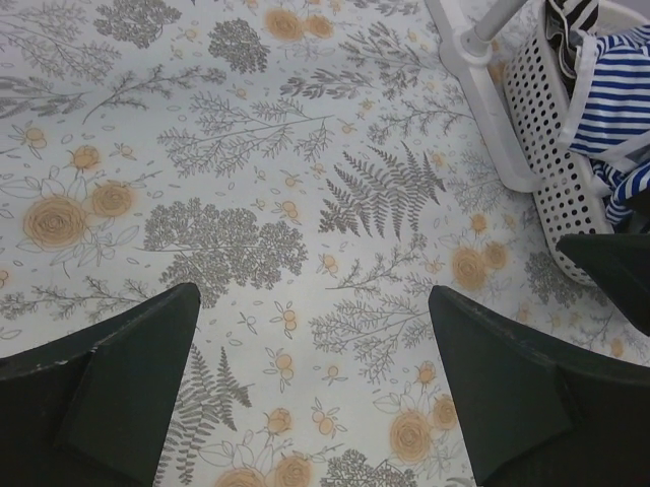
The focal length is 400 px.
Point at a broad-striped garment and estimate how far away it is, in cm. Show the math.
Location: (605, 127)
Opposite edges: (604, 37), (604, 160)
Apparent size = 160 - 37 = 123 px
True size ≈ 11.5 cm
Depth = focal length * true size / apparent size = 400 * 11.5 / 123 = 37.4 cm
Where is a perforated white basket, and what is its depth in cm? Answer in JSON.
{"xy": [570, 208], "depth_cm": 40.3}
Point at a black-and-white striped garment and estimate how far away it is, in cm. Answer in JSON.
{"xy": [567, 15], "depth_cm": 42.1}
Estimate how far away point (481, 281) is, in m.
0.407
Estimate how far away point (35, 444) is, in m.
0.066
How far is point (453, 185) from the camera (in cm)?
42.8
